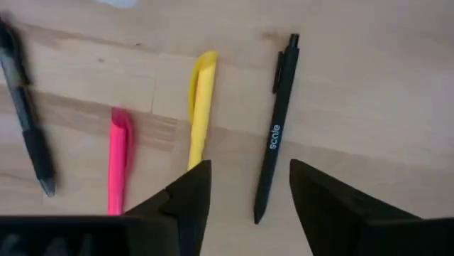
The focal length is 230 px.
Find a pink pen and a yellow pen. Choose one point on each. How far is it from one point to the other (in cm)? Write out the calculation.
Pink pen: pixel (119, 156), depth ≈ 16.8 cm
Yellow pen: pixel (200, 107), depth ≈ 16.0 cm
Offset in the image plane ≈ 7.0 cm
Depth offset = 16.8 - 16.0 = 0.8 cm
Straight-line distance = sqrt(offset in the image plane^2 + depth offset^2) = sqrt(7.0^2 + 0.8^2) = 7.0 cm
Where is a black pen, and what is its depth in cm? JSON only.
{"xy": [273, 135], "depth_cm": 16.5}
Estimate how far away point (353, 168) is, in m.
0.174
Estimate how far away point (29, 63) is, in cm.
16.5
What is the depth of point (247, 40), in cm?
16.1
